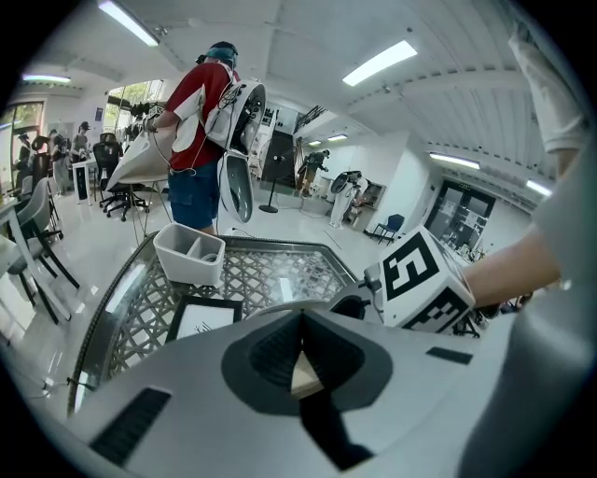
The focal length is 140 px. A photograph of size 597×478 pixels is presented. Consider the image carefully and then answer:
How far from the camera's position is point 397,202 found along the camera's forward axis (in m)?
3.045

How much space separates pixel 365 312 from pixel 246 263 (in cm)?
30.5

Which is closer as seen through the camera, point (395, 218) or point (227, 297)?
point (227, 297)

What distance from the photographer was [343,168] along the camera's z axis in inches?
170.95

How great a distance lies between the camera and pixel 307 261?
17.96 inches

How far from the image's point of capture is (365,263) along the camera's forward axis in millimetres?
2016

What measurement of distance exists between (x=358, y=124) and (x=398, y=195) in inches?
83.34

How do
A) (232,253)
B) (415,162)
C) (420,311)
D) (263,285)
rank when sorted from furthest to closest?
(415,162) → (232,253) → (263,285) → (420,311)

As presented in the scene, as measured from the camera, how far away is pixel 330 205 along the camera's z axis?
3.831 m

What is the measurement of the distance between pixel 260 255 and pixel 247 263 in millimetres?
55

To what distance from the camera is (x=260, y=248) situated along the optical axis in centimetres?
43.2

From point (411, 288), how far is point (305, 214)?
337.8 centimetres

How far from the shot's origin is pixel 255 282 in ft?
1.035

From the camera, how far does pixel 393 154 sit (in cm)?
266.3

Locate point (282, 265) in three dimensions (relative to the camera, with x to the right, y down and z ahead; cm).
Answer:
(-4.4, 7.5, 40.0)

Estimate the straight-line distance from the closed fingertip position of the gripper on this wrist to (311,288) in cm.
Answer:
26.2

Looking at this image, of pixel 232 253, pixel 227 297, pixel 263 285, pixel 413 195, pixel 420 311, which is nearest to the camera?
pixel 420 311

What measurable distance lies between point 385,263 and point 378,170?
398.1 centimetres

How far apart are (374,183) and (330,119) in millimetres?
2270

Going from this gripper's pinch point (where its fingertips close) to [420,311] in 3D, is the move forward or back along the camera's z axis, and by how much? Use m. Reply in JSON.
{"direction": "back", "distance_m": 0.037}

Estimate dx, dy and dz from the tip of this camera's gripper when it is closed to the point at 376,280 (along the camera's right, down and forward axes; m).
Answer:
(0.078, -0.009, 0.028)

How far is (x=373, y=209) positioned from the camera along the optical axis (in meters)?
3.116

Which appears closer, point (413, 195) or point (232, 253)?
point (232, 253)

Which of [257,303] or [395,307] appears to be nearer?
[395,307]

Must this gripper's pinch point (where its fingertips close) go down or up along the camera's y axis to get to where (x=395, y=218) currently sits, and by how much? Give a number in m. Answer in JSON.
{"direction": "up", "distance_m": 0.557}

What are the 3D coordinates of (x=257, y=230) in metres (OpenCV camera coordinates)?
(-0.576, -0.140, 1.998)

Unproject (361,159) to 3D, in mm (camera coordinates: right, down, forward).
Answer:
(1899, -2394, 3622)
